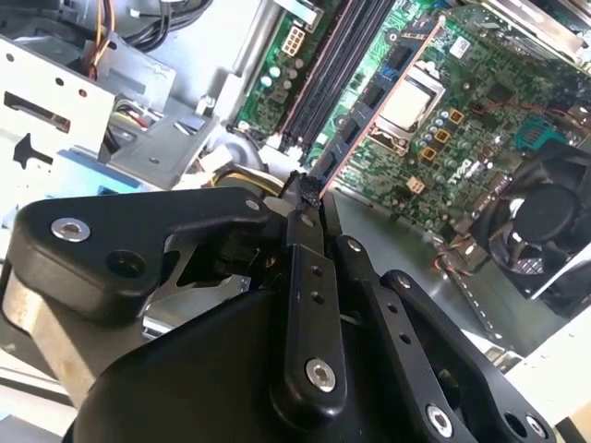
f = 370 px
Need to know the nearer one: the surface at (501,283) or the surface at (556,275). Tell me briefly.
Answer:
Closer: the surface at (556,275)
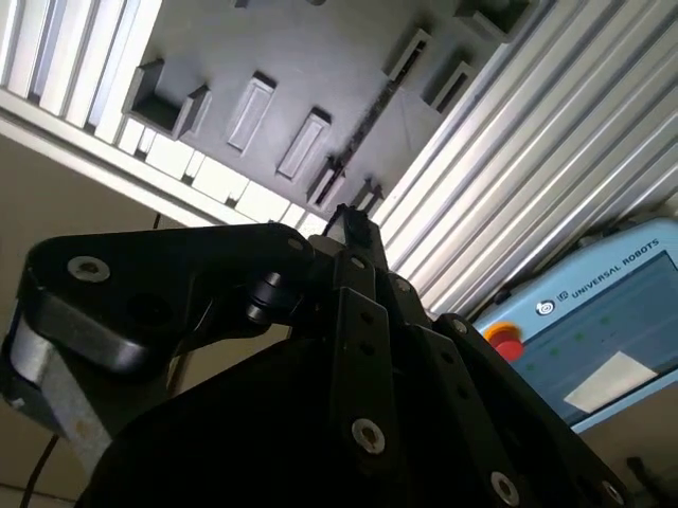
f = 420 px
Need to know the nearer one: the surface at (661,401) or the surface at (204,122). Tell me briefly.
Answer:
Closer: the surface at (204,122)
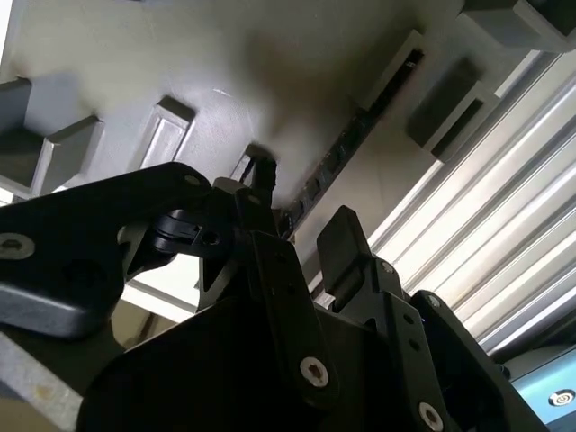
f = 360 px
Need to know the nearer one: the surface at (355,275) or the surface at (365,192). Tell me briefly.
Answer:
Closer: the surface at (355,275)
